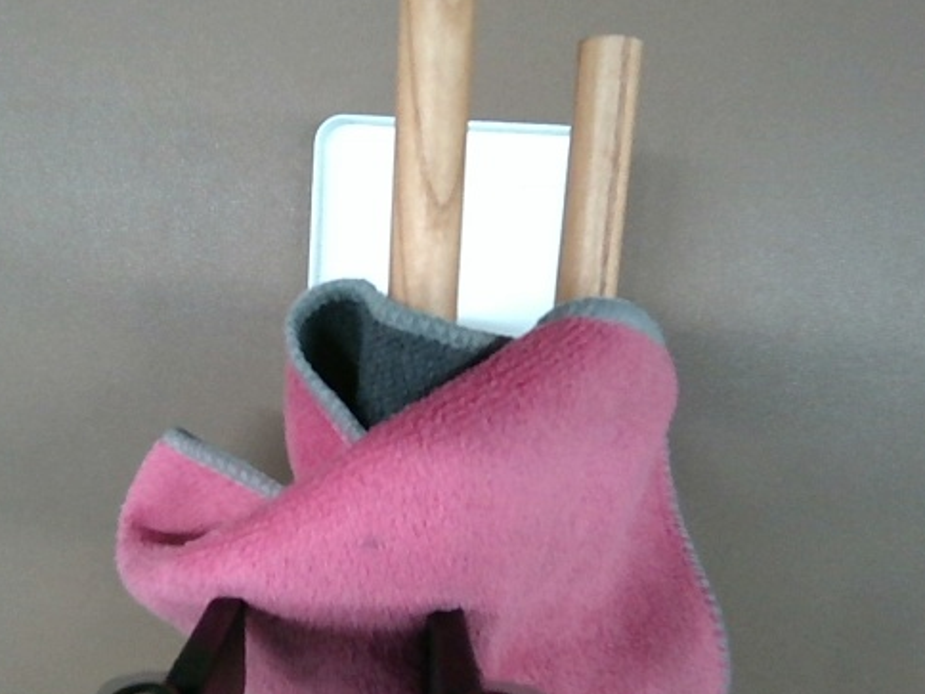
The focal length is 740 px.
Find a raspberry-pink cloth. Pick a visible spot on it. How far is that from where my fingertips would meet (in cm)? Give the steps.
Where the fingertips would meet: pixel (332, 670), depth ≈ 16.4 cm
Raspberry-pink cloth: pixel (480, 473), depth ≈ 14.8 cm
Forward = object depth - fingertip depth = 14.8 - 16.4 = -1.6 cm
Right of the fingertips ≈ 3.1 cm
Down from the fingertips ≈ -4.6 cm
Straight-line distance = √(forward² + right² + down²) = √((-1.6)² + 3.1² + (-4.6)²) = 5.8 cm
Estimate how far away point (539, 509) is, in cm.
15.7
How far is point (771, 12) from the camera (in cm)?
26.6
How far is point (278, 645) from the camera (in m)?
0.16
